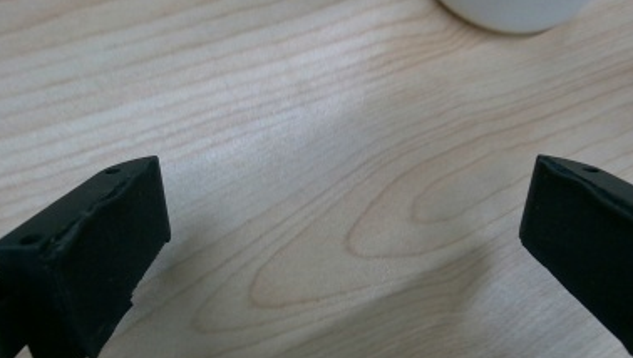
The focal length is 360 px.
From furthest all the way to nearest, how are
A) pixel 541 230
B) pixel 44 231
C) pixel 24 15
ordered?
pixel 24 15 > pixel 541 230 > pixel 44 231

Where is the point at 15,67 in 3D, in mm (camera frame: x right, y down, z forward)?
(-98, -36, 118)

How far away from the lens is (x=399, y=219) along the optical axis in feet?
0.357

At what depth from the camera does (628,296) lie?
0.208ft

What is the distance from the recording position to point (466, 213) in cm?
11.1

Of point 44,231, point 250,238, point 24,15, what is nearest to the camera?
point 44,231

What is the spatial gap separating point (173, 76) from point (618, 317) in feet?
0.430

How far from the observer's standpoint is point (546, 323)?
10.1 cm

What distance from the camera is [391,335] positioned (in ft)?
0.322

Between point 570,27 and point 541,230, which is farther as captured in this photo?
point 570,27

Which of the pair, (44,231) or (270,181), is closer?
(44,231)

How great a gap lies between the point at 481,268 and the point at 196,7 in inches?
5.09

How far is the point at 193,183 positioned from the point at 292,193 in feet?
0.098

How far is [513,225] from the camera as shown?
0.363 ft

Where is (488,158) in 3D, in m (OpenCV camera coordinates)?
(0.056, -0.007, 0.118)

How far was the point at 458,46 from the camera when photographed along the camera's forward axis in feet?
0.432

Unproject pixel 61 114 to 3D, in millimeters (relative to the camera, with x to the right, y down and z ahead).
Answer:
(-80, -20, 114)

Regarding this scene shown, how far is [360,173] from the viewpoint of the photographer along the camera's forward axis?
0.113 meters

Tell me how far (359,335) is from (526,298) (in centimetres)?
5.0

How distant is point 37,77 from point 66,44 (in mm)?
15

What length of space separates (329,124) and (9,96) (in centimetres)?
10.2

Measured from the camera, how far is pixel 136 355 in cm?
9.4

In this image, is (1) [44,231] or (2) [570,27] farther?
(2) [570,27]
